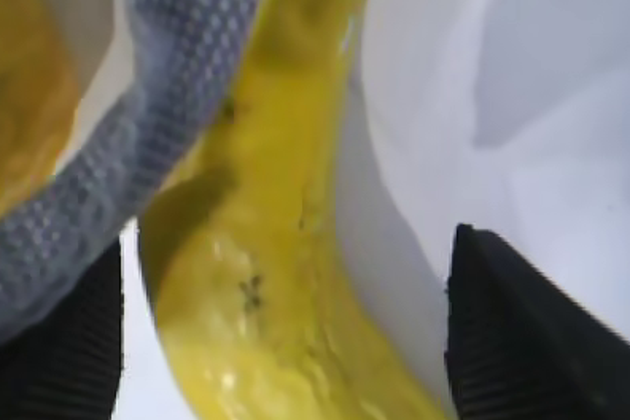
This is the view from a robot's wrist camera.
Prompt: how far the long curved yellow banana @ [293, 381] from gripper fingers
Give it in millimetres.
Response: 19 mm.

